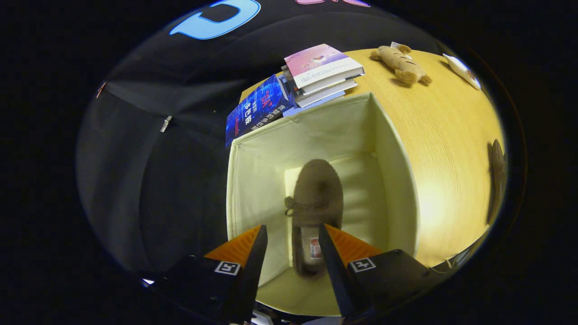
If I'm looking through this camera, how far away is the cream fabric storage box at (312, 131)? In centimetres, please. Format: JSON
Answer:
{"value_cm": 19.6}
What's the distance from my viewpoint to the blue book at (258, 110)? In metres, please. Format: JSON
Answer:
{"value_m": 0.389}
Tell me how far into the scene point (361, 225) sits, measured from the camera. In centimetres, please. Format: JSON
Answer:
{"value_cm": 23.1}
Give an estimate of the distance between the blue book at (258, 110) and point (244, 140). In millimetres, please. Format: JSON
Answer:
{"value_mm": 235}
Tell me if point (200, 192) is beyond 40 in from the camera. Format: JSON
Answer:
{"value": false}
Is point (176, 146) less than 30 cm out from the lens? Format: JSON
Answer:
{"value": false}
